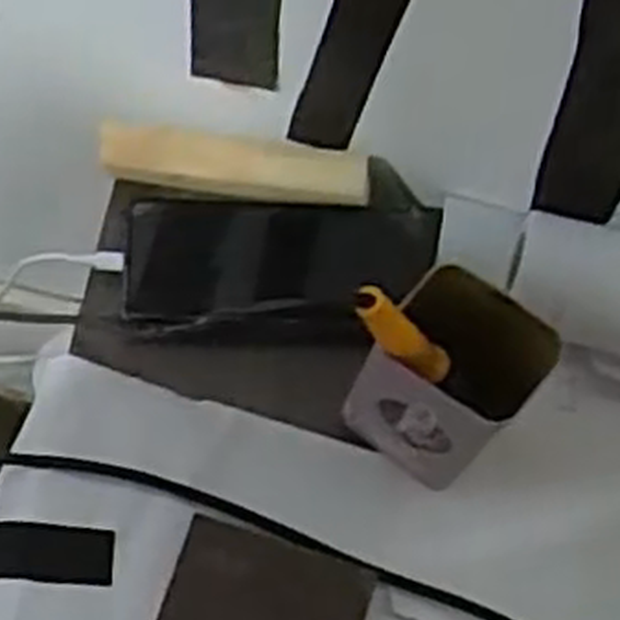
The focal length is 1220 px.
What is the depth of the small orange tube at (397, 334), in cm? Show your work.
Edges: (357, 292), (446, 378)
True size ≈ 5.5 cm
Apparent size = √((446 − 357)² + (378 − 292)²) = 124 px
Depth = focal length × true size / apparent size = 1220 × 5.5 / 124 = 54.1 cm
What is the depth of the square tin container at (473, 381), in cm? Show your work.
Edges: (490, 283), (369, 444)
True size ≈ 10.0 cm
Apparent size = √((490 − 369)² + (444 − 283)²) = 201 px
Depth = focal length × true size / apparent size = 1220 × 10.0 / 201 = 60.7 cm
